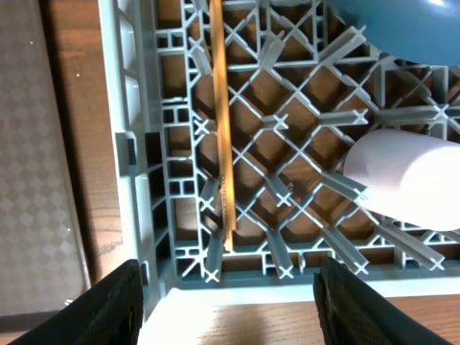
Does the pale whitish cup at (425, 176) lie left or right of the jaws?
Right.
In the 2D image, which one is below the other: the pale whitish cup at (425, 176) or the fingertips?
The fingertips.
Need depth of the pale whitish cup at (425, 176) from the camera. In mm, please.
194mm.
